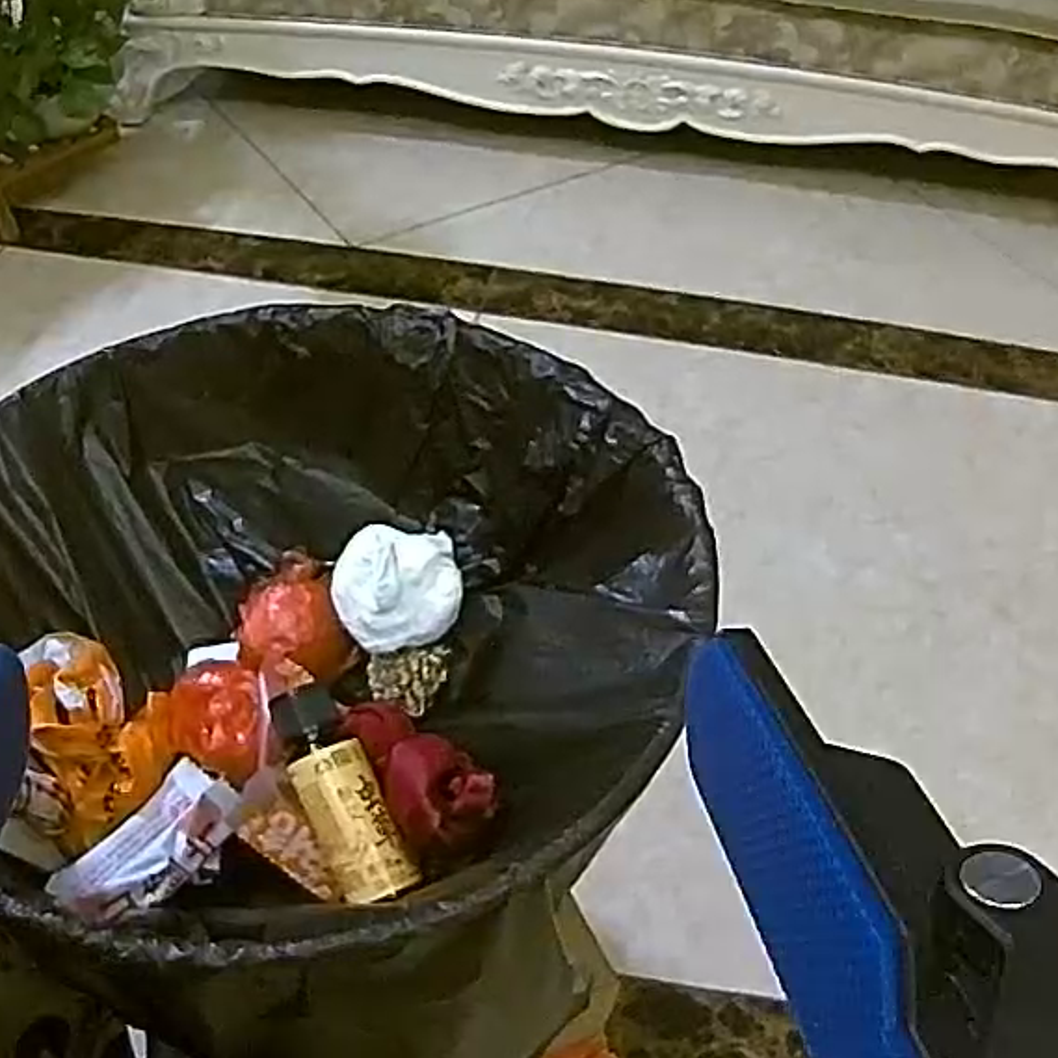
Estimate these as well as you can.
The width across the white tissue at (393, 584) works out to 1.6 inches.
